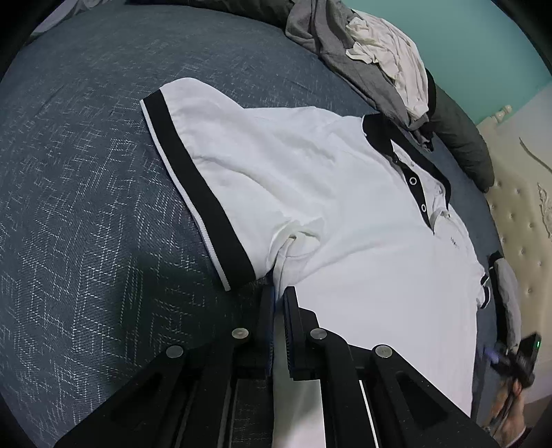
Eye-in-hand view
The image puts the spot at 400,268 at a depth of 7.2 inches.
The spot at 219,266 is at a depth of 4.3 inches.
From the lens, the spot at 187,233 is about 4.4 inches away.
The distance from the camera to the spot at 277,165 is 5.7 inches.
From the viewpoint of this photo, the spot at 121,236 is 3.7 inches away.
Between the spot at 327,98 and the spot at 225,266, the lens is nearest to the spot at 225,266.
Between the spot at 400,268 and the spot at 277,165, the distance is 6.0 inches.
